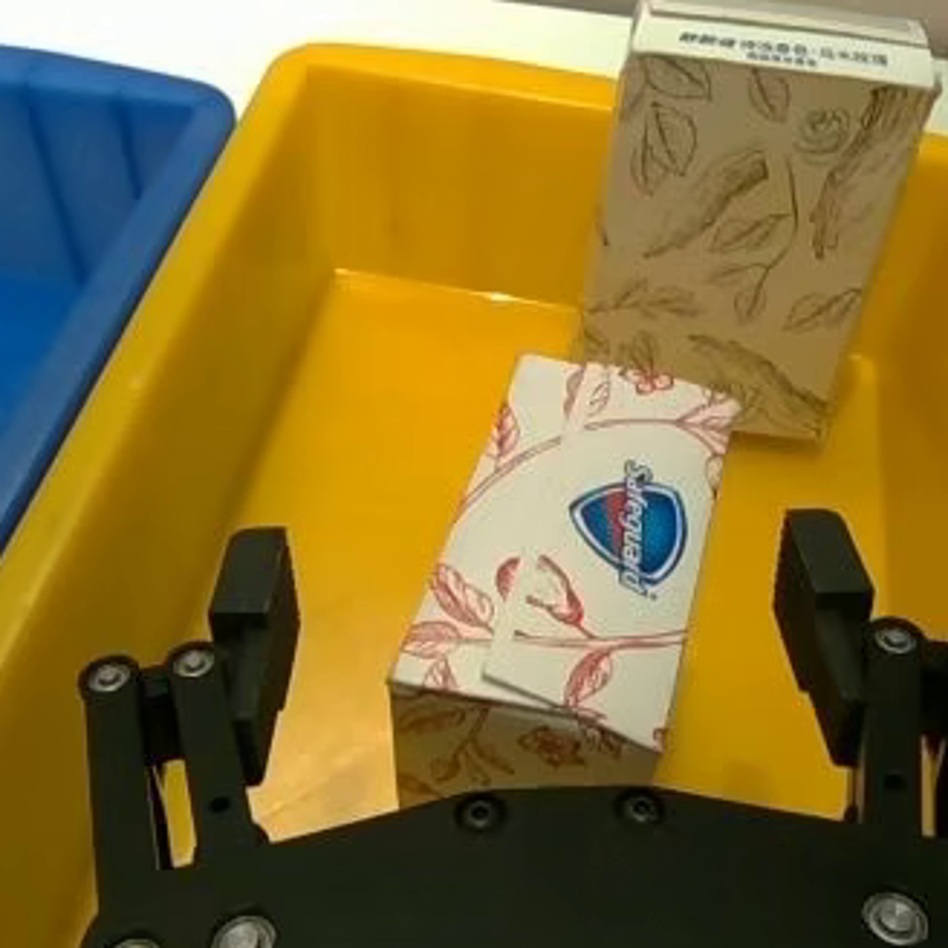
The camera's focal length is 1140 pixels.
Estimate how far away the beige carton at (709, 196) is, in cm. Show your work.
Physical size ≈ 6.3 cm
Edges: (607, 169), (884, 242)
Size in the image = √((884 − 607)² + (242 − 169)²) = 286 px
Distance = focal length × physical size ÷ size in the image = 1140 × 6.3 ÷ 286 = 25.1 cm
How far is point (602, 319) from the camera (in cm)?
27.4
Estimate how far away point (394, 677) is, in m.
0.14
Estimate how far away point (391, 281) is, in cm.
32.9
